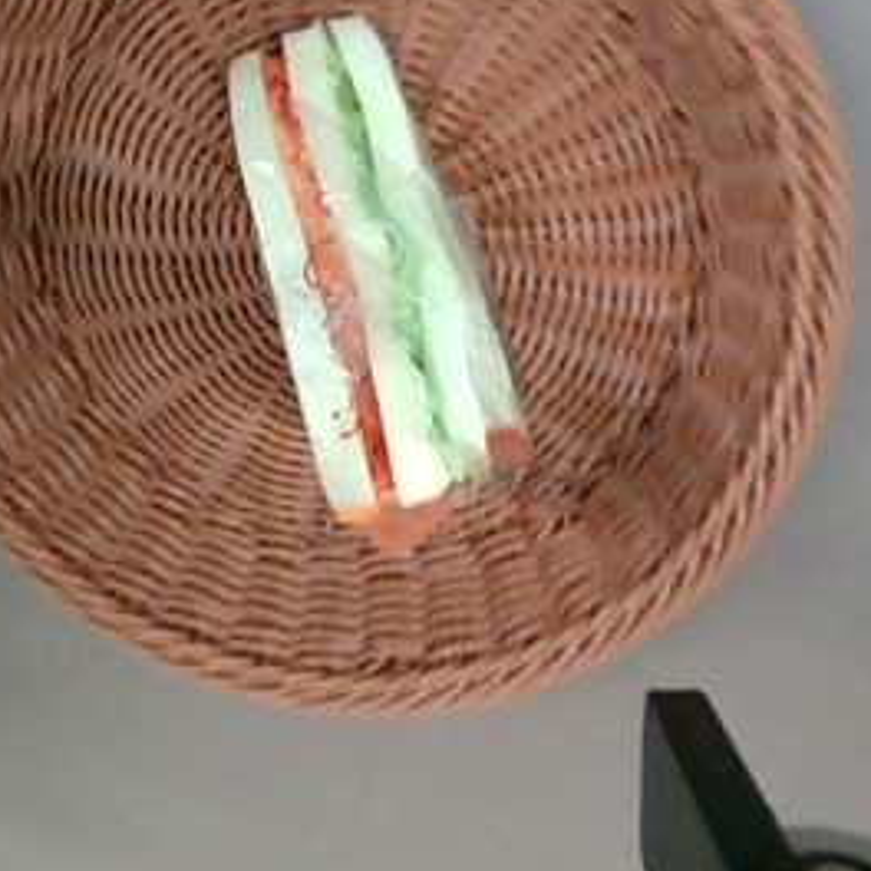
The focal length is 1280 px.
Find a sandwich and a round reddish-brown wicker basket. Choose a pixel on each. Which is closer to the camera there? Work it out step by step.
Sandwich: pixel (400, 367), depth ~ 32.8 cm
Round reddish-brown wicker basket: pixel (612, 74), depth ~ 40.0 cm
Depths: 32.8 < 40.0
Closer: sandwich
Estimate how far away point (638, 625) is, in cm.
39.9
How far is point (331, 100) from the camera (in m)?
0.363
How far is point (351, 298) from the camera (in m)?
0.339
